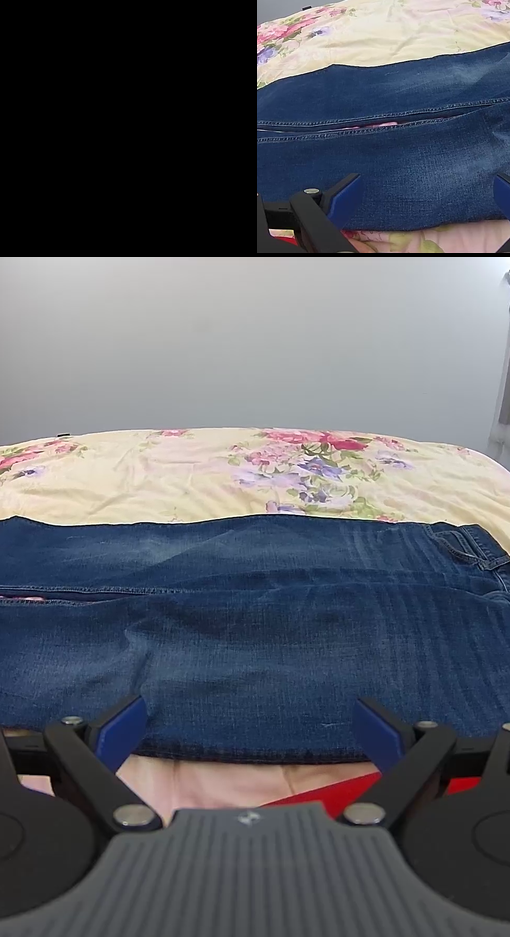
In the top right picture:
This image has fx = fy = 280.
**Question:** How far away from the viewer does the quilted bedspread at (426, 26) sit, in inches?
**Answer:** 26.3 in

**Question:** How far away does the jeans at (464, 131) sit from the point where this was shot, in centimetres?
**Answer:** 36.2 cm

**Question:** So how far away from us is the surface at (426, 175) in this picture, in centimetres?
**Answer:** 34.5 cm

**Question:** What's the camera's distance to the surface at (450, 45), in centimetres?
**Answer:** 58.6 cm

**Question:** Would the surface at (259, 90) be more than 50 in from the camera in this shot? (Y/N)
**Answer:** N

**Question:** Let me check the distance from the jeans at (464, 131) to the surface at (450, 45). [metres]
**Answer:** 0.295 m

